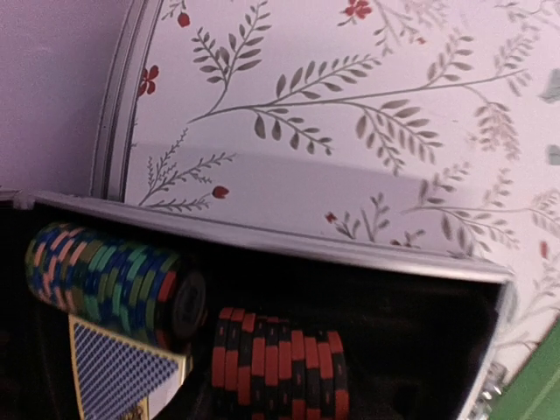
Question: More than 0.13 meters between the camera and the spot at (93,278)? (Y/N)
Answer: N

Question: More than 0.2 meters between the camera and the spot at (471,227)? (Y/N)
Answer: N

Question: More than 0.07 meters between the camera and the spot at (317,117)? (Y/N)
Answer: Y

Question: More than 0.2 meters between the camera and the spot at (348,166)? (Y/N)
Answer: N

